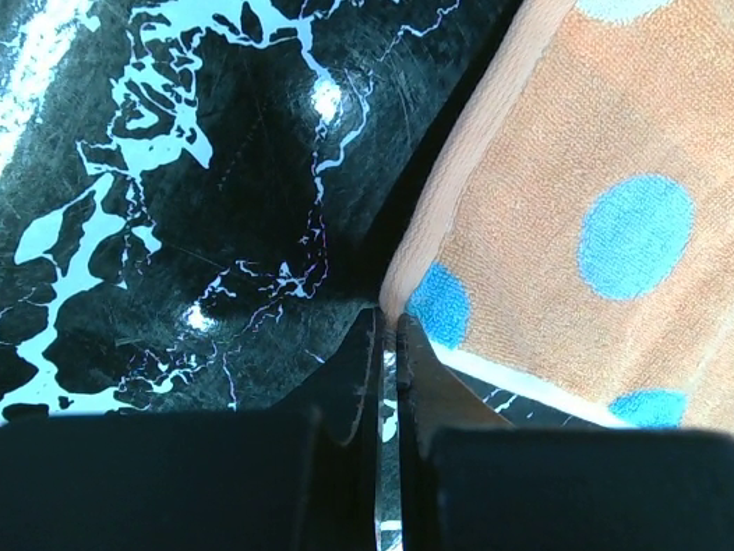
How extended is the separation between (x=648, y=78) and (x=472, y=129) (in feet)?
0.183

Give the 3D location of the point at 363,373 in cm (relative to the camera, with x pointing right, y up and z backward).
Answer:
(-0.1, -1.8, -10.1)

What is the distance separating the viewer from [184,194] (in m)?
0.134

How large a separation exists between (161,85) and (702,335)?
0.202 m

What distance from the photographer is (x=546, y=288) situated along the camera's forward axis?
0.559ft

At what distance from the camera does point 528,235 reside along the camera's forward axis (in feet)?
0.526

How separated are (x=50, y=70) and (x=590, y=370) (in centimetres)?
18.3

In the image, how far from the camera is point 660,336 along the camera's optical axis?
0.194 m

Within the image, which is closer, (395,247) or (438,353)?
(438,353)

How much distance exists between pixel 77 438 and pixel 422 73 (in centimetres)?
12.2

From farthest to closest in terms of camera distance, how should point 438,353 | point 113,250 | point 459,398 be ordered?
point 113,250 > point 438,353 > point 459,398

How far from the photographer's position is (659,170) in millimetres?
162

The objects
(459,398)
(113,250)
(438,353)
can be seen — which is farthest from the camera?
(113,250)

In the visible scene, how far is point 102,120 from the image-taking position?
122 millimetres

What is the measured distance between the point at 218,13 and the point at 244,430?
0.106 metres

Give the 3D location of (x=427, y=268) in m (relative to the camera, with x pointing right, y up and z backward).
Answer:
(0.017, 0.002, -0.154)

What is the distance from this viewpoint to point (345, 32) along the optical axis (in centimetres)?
12.6

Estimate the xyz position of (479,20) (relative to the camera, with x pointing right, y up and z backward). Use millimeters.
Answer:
(28, 64, -132)

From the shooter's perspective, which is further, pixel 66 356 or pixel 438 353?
pixel 66 356

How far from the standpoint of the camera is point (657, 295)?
0.185 meters

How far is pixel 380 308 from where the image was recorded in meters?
0.157

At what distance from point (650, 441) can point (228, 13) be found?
0.392 ft

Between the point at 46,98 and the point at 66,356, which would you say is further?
the point at 66,356
